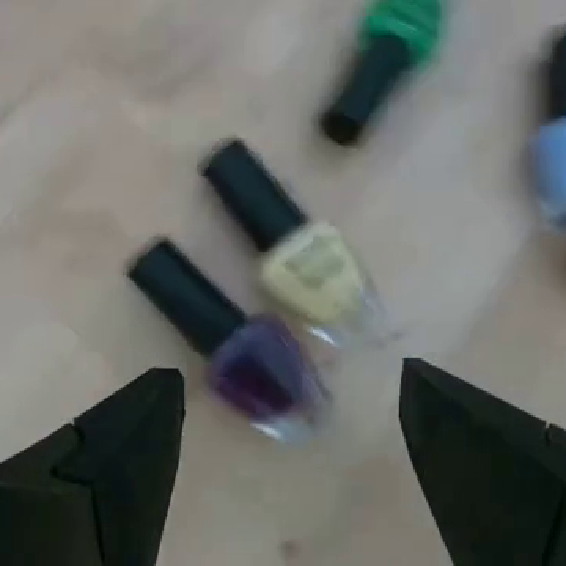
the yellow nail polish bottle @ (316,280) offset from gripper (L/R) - right 1.0 cm
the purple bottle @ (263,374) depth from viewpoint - 12.0 cm
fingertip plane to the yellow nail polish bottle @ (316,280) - 3.2 cm
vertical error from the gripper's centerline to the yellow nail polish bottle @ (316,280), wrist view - up 1.1 cm
